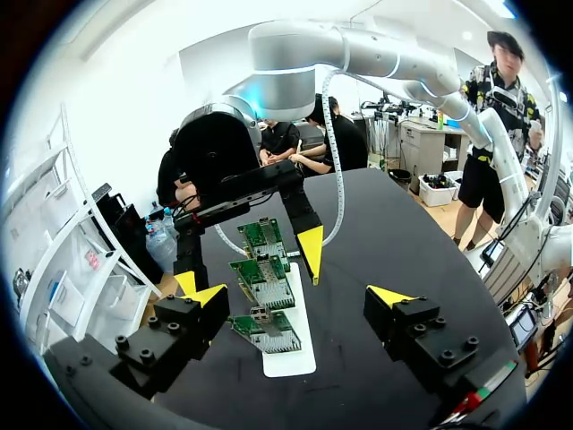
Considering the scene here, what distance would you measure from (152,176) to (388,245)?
2.62m

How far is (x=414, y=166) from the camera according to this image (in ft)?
5.42

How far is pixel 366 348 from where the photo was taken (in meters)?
0.23

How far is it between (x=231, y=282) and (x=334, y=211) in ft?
1.08

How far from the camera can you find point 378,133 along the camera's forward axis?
7.304ft

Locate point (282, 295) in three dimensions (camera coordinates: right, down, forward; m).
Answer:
(-0.019, 0.112, 0.261)

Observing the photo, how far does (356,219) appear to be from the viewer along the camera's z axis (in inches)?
19.00

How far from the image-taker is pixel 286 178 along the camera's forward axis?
0.561 feet

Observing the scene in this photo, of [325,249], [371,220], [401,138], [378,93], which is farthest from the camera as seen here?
[378,93]

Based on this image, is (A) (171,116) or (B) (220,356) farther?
(A) (171,116)

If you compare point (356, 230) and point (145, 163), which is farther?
point (145, 163)

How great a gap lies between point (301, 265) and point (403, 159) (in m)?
2.04

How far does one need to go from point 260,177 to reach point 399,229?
1.261 feet

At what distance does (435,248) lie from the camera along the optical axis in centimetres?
34.1

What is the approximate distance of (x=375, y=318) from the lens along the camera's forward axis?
86 millimetres

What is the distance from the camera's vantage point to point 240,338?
27.3 centimetres

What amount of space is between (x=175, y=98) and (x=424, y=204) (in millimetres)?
3721

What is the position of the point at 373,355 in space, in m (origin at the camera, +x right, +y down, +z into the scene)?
(0.118, 0.206, 0.213)

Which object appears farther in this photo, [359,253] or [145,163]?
[145,163]

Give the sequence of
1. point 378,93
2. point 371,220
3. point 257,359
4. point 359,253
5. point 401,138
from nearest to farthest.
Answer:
point 257,359
point 359,253
point 371,220
point 401,138
point 378,93

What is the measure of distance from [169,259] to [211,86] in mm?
2433

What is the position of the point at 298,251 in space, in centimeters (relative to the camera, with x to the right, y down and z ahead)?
(0.7, 7.3, 42.6)

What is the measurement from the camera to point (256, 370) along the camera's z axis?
0.22 meters
